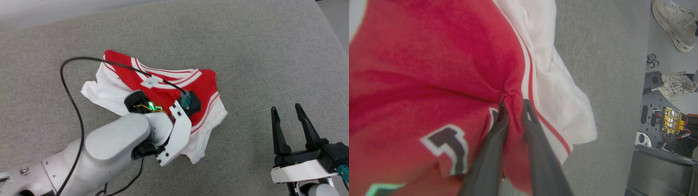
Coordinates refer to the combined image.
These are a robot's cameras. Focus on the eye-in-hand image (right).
Relative to the camera, is the spot at pixel x=581, y=32 nearer than the spot at pixel x=640, y=37?

yes

what is distance of the spot at pixel x=601, y=29 to the camera
Give it in cm.

around 13.8cm

Tell me how far into the scene the spot at pixel x=628, y=77 sits, measured from the camera. Give it in cm.

around 15.2cm

